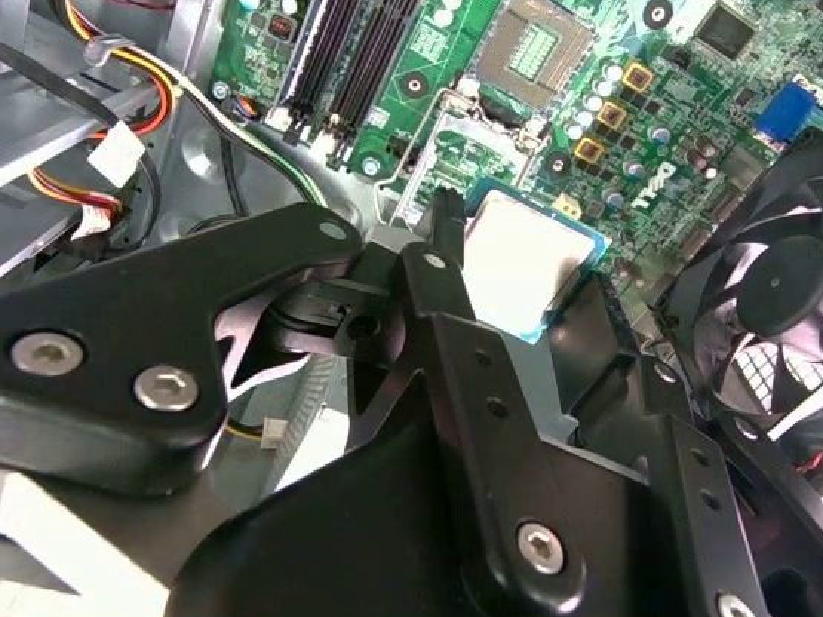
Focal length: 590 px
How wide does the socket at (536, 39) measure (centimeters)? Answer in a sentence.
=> The width across the socket at (536, 39) works out to 3.9 centimeters.
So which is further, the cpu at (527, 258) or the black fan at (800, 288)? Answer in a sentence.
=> Comparing the black fan at (800, 288) and the cpu at (527, 258), the more distant object is the black fan.
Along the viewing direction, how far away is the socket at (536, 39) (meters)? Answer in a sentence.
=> The socket at (536, 39) has a depth from the camera of 0.244 meters.
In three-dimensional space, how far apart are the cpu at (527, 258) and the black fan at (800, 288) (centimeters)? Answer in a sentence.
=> From the cpu at (527, 258) to the black fan at (800, 288) it is 10.0 centimeters.
